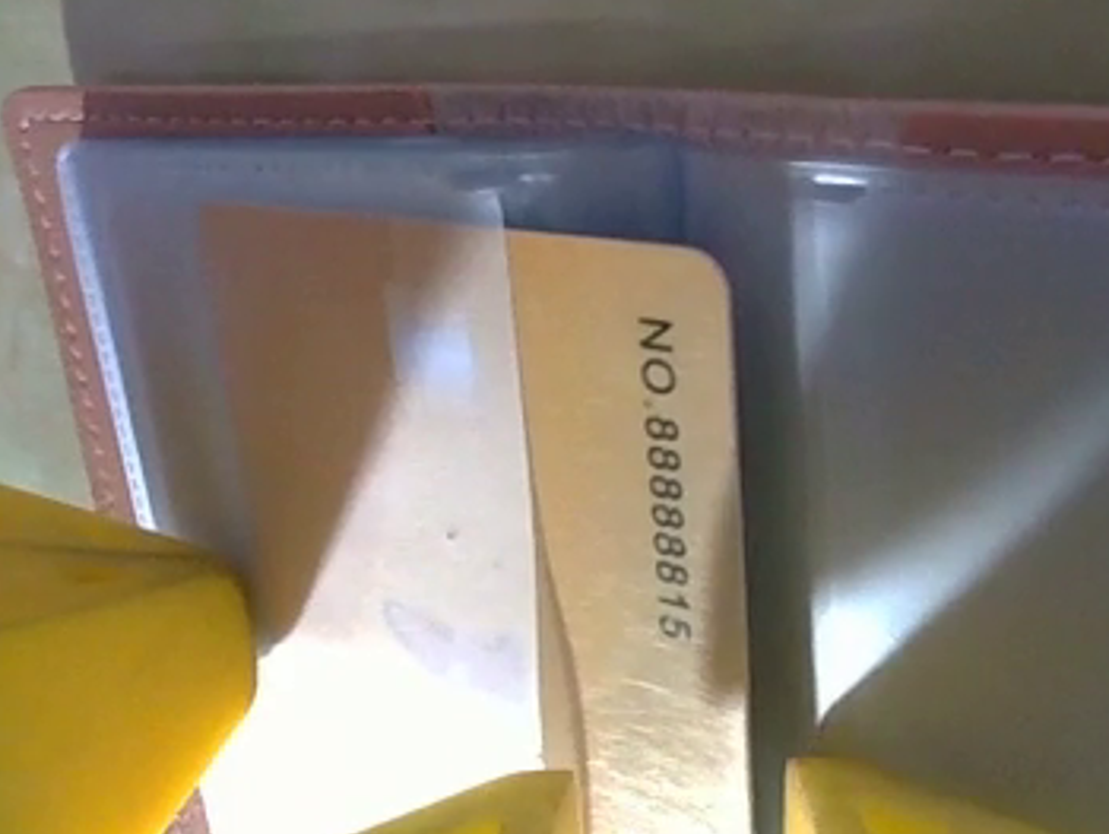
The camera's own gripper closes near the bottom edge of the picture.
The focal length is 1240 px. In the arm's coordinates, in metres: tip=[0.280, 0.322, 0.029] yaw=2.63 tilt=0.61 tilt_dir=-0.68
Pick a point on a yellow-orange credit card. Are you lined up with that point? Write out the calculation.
Yellow-orange credit card: pixel (641, 531)
Going straight down, the gripper lands at: (701, 804)
Gap right in the picture ≈ -0.004 m
Gap up in the picture ≈ 0.023 m
Picture right, in the arm's axes = (cos(yaw), sin(yaw)) = (cos(2.63), sin(2.63)) = (-0.872, 0.490)
Picture up, in the arm's axes = (-sin(yaw), cos(yaw)) = (-0.490, -0.872)
Move = gap right × picture right + gap up × picture up = -0.004 × (-0.872, 0.490) + 0.023 × (-0.490, -0.872) = (-0.008, -0.022) m
New position = tip + move = (0.280, 0.322) + (-0.008, -0.022) = (0.272, 0.300) m
Length of the move = √((-0.008)² + (-0.022)²) = 0.023 m
Lined up (within 0.02 m)? 0.023 ≥ 0.02, so no
